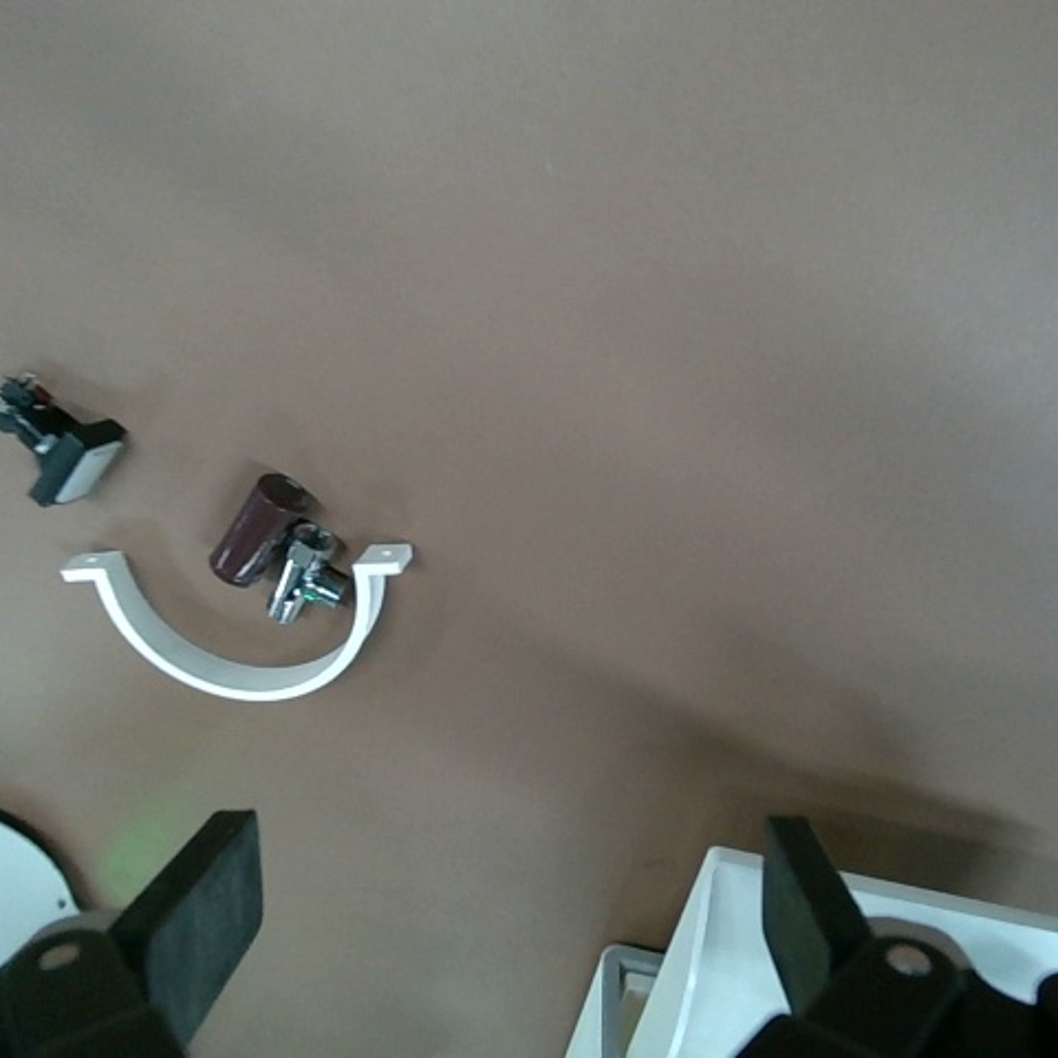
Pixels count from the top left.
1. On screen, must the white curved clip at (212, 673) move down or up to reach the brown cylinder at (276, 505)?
Up.
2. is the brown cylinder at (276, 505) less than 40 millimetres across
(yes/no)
Yes.
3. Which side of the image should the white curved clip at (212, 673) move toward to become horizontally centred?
Right.
